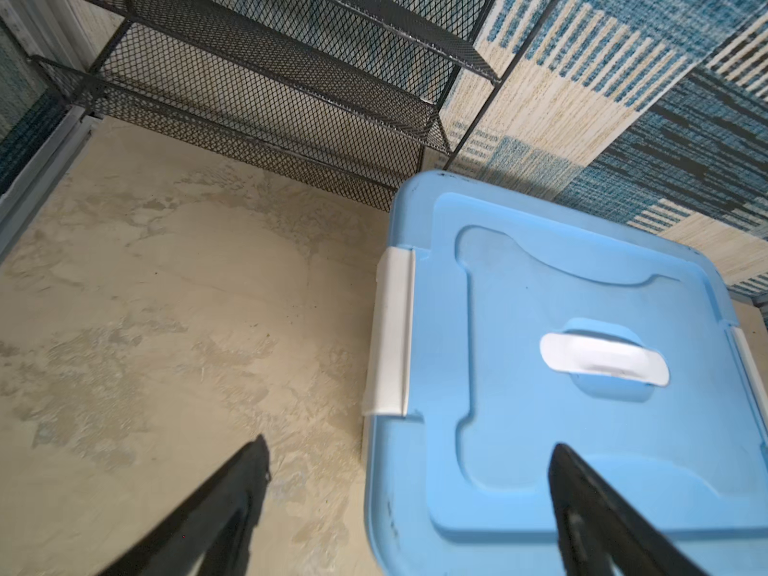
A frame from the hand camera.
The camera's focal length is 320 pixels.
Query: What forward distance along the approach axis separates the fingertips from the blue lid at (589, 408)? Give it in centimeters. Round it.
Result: Approximately 9 cm.
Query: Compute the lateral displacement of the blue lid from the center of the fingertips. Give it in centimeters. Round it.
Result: Just about 12 cm to the right.
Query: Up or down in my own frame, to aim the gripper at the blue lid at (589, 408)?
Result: It's down.
